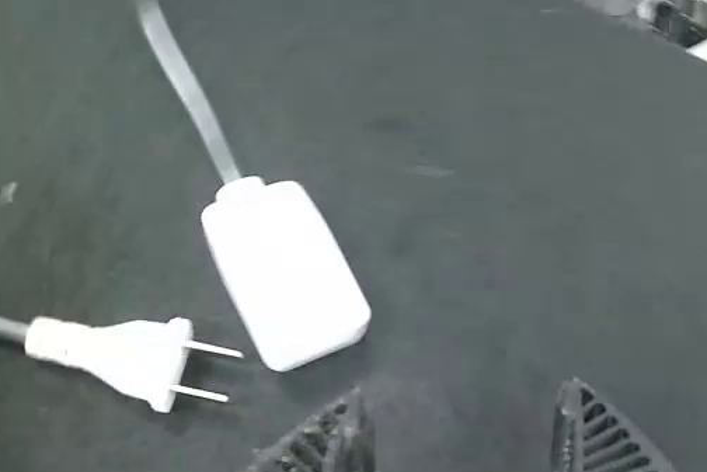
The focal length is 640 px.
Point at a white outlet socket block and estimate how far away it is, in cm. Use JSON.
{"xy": [284, 271], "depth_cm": 17.5}
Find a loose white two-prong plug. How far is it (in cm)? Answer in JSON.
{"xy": [124, 357], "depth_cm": 16.7}
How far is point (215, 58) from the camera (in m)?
0.206
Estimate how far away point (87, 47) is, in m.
0.196
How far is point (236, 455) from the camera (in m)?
0.174
